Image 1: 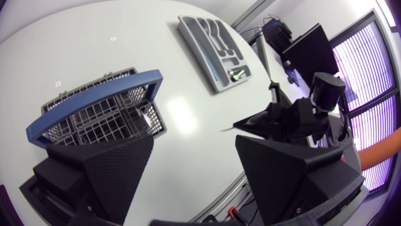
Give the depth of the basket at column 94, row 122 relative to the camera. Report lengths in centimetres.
19.2 centimetres.

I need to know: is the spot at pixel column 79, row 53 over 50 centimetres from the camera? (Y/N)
N.

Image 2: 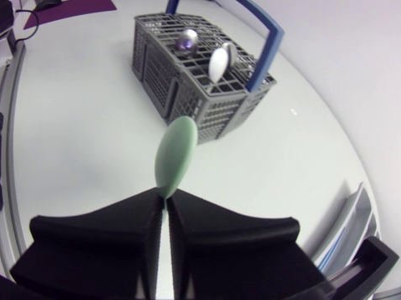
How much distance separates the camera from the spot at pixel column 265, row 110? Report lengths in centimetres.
41.9 centimetres.

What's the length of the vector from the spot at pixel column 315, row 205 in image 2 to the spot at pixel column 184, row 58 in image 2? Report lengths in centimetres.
37.1 centimetres.

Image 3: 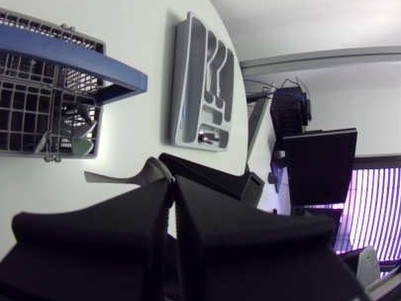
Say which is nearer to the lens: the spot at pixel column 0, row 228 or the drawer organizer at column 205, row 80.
The spot at pixel column 0, row 228.

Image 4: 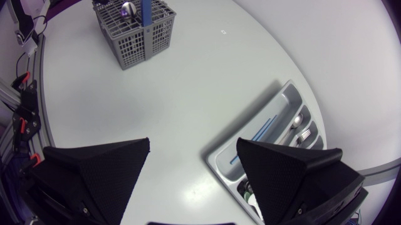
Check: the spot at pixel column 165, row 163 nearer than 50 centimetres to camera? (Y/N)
Y.

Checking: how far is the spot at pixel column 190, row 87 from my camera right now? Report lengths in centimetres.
34.3 centimetres.

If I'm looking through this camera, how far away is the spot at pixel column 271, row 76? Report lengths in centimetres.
43.1 centimetres.

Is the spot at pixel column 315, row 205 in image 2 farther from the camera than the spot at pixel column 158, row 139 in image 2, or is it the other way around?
The spot at pixel column 315, row 205 in image 2.

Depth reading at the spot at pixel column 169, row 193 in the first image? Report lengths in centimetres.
31.7 centimetres.

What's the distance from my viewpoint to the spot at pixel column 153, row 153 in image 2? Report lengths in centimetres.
27.6 centimetres.

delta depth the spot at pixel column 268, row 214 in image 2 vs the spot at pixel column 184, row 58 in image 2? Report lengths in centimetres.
7.1 centimetres.

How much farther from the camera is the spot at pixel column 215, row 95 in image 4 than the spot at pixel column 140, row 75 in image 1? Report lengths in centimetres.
18.3 centimetres.

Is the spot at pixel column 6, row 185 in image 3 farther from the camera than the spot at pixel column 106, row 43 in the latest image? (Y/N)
N.

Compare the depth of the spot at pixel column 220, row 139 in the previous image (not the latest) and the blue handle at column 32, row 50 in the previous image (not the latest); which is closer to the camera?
The blue handle at column 32, row 50 in the previous image (not the latest).

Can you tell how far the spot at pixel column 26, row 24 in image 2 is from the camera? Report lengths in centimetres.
33.1 centimetres.

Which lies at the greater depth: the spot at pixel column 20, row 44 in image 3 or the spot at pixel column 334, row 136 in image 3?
The spot at pixel column 334, row 136 in image 3.

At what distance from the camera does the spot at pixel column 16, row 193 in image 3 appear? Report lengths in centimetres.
24.5 centimetres.

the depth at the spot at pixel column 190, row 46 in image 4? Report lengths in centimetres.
38.8 centimetres.

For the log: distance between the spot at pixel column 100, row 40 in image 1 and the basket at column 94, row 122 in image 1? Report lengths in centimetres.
32.6 centimetres.

